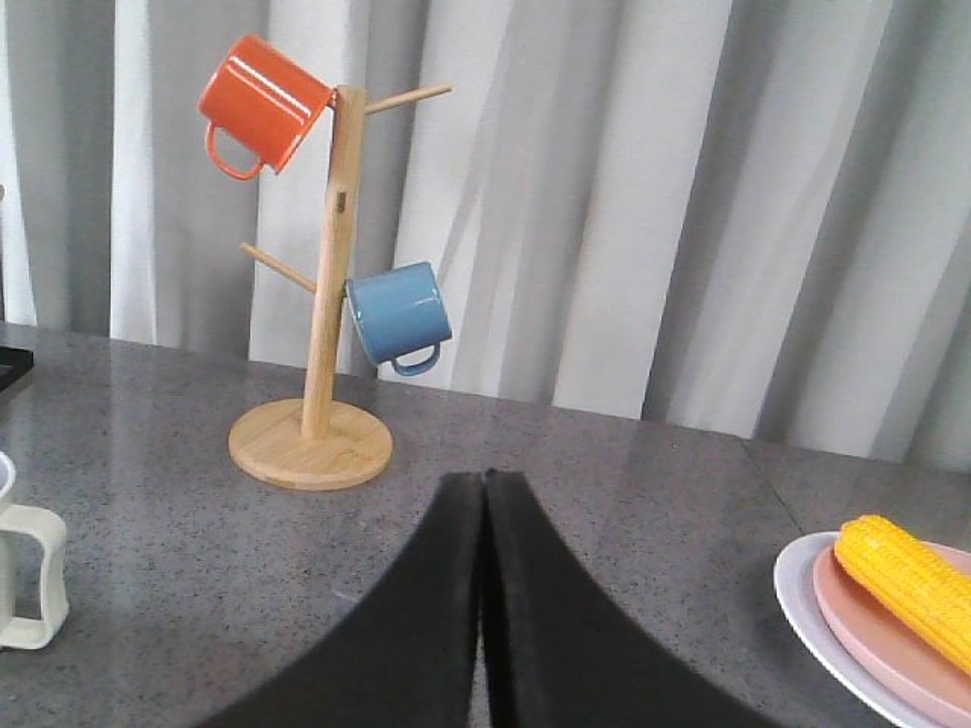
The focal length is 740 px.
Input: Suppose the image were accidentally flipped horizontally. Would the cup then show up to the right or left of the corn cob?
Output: Right
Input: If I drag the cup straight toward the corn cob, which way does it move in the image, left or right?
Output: Right
